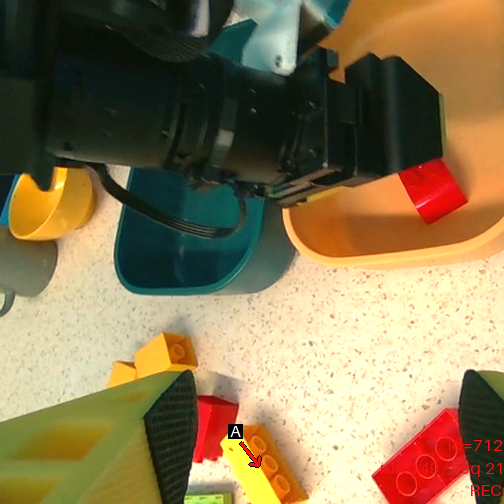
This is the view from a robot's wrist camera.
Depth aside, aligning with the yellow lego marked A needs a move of 4.4cm to the left and 21.6cm down.
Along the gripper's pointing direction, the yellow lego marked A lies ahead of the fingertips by 14.1cm.
